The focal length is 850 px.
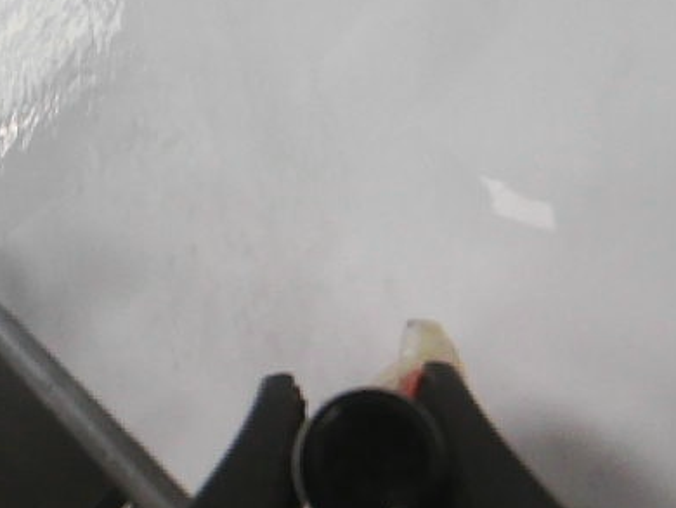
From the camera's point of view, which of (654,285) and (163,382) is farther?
(163,382)

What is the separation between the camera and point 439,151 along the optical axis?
0.223 metres

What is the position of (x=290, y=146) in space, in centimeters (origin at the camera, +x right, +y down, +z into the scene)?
(-1.5, -3.4, 26.4)

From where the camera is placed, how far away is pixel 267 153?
27.2cm

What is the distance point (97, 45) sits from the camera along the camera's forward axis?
34.4 cm

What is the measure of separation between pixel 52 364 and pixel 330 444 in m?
0.316

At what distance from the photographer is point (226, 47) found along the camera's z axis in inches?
11.15

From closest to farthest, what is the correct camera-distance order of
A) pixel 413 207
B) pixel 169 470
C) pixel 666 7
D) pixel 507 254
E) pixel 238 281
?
pixel 666 7, pixel 507 254, pixel 413 207, pixel 238 281, pixel 169 470

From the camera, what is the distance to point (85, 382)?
36.1 cm

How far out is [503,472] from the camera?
3.39 inches

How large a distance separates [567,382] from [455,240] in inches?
1.80

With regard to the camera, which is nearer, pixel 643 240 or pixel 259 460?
pixel 259 460

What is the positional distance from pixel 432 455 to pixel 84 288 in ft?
0.967

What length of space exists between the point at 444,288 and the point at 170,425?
0.139m

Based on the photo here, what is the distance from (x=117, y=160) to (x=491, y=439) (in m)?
0.270

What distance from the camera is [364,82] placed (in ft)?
0.786

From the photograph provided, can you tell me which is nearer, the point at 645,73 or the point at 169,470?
the point at 645,73

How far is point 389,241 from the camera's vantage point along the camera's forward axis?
0.237m

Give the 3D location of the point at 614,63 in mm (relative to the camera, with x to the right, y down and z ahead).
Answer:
(62, -42, 186)

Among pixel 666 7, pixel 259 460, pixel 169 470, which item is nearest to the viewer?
pixel 259 460

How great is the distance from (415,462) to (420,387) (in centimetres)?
1.9

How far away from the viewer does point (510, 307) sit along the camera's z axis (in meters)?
0.210

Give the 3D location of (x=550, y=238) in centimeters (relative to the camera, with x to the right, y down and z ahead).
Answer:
(5.0, -0.4, 20.0)
